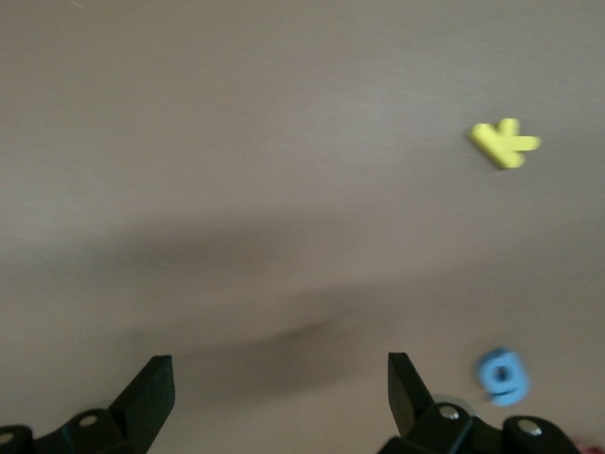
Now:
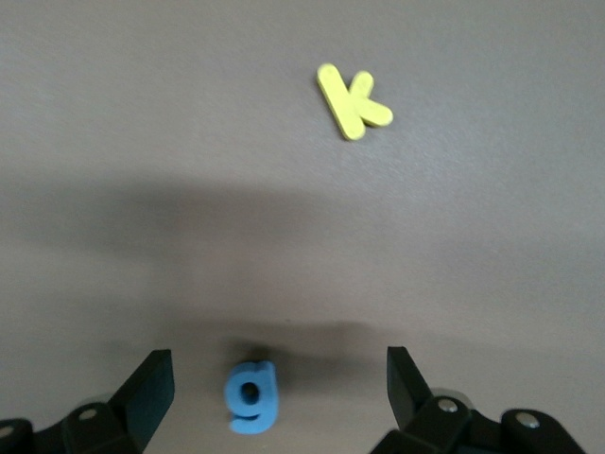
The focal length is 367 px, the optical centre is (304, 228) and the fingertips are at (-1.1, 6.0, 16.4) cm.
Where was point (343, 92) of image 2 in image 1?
[495, 138]
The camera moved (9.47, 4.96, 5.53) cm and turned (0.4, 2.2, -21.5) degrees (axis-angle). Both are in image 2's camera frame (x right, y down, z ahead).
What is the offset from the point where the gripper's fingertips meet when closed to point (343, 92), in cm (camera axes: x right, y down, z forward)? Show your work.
Same point in image 1: (495, 138)
Lens distortion: small
With the camera's turn undone = (495, 138) rotated by (-0.4, -2.2, 21.5) degrees = (496, 214)
Disparity in x = 496 - 343 = 153 px
Pixels from centre = 496 - 304 = 192 px
Depth = (focal length * move right - pixels from centre * move ahead) / disparity = (367 * 9.47 - 192 * 5.53) / 153 = (3475.49 - 1061.76) / 153 = 2413.73 / 153 = 15.8 cm
Right of the camera = (x - centre x) * depth / focal length = (343 - 304) * 15.8 / 367 = 1.7 cm
Down from the camera = (y - centre y) * depth / focal length = (92 - 228) * 15.8 / 367 = -5.9 cm
Offset = (right, down, depth) - fingertips = (1.7, -5.9, 15.8) - (-1.1, 6.0, 16.4) = (2.8, -11.9, -0.6) cm
Is that point where the fingertips would close? no
